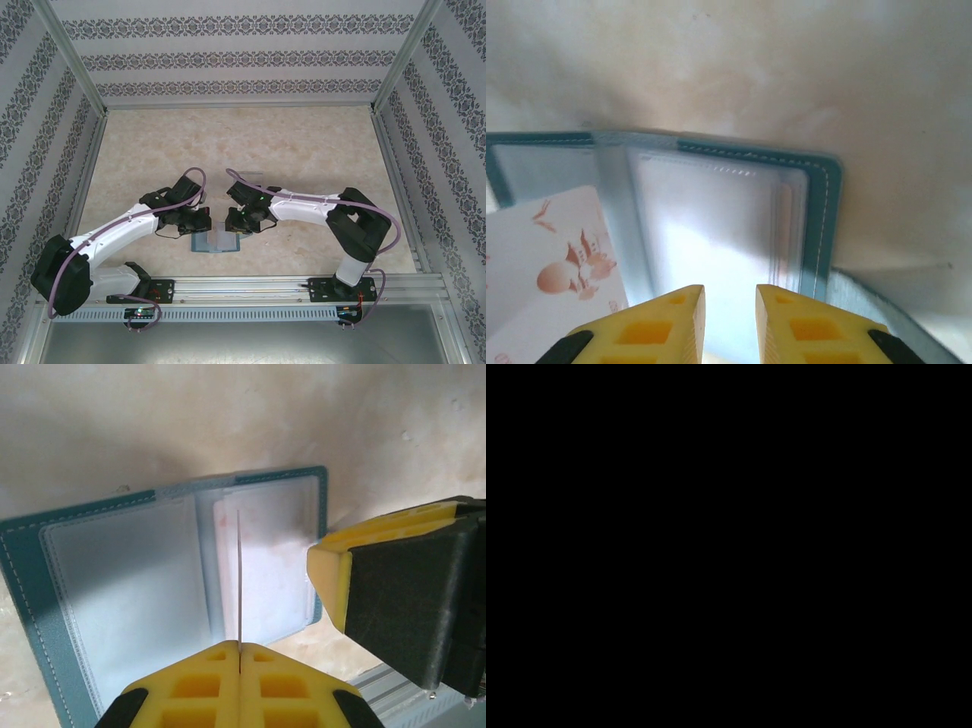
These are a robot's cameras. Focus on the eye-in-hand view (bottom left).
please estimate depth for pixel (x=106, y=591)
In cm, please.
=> 13.5
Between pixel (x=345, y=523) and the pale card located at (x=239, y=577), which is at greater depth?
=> pixel (x=345, y=523)
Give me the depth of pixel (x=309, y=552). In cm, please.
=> 14.5
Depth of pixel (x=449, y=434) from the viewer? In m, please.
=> 0.213
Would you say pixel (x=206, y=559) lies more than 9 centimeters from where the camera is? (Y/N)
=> Y.
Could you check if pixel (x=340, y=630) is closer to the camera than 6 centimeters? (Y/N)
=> N.
